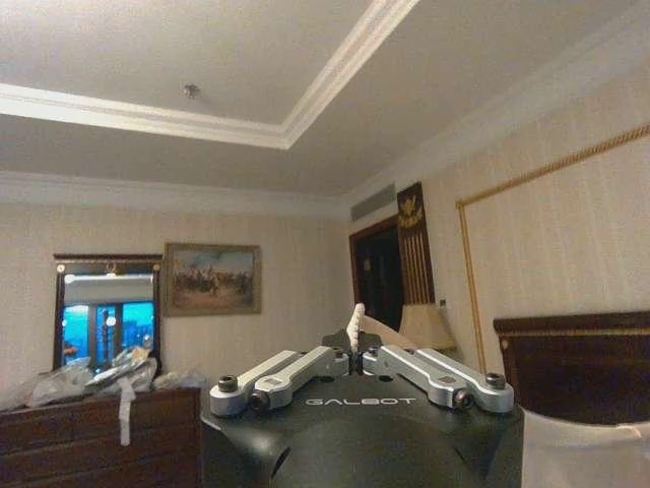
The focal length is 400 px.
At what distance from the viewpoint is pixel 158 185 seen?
345.3 centimetres

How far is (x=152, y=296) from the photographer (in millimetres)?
3214

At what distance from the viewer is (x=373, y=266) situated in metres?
4.031

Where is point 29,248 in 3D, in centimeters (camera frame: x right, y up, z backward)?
(-221.3, 0.6, -294.6)

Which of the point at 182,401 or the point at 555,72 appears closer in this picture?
the point at 555,72

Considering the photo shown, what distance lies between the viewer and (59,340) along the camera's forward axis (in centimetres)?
287.3

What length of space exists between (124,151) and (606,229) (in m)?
2.971

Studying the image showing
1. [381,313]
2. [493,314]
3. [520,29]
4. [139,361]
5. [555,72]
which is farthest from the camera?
[381,313]

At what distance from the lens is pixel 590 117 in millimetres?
1986

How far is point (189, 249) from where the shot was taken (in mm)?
3454

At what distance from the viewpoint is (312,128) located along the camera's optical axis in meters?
2.675

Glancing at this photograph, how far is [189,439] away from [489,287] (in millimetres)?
2246

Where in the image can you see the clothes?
(354, 323)

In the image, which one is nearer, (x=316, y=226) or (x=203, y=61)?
(x=203, y=61)

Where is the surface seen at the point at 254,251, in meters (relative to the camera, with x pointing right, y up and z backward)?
(-0.677, -0.021, -3.718)

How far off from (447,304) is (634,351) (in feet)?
4.012

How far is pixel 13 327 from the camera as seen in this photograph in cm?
281.3

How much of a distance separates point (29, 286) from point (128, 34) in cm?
207.8
